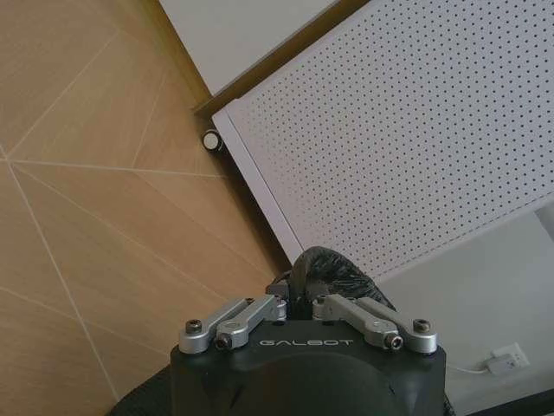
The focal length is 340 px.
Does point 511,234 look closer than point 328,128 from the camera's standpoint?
No

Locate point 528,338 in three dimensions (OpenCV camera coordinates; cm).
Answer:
(74.6, 37.2, 101.1)

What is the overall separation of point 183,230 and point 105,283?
0.22m

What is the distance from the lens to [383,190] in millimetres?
809

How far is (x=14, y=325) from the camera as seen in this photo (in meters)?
0.32

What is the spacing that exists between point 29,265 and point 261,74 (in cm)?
73.3

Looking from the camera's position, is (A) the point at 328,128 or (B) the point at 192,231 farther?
(A) the point at 328,128

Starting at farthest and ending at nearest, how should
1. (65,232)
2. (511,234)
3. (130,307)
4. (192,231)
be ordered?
(511,234) > (192,231) > (130,307) > (65,232)

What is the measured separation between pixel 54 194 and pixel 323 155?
0.58m

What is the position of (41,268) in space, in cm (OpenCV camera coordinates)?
(-26.0, 6.0, 37.3)

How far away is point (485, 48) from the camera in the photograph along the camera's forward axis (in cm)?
72.4

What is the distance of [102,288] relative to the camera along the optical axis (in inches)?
16.85

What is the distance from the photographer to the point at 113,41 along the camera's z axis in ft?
2.41

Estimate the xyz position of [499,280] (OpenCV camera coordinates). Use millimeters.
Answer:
(657, 199, 1008)

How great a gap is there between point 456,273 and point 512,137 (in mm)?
472

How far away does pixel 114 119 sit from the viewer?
0.62 m

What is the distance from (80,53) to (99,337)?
1.682 feet

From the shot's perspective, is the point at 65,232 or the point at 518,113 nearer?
the point at 65,232

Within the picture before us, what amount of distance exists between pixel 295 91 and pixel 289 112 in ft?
0.17

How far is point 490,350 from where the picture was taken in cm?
104.3

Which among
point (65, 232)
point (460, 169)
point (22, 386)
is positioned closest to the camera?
point (22, 386)

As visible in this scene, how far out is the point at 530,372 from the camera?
1024mm

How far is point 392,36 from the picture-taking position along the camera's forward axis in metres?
0.78
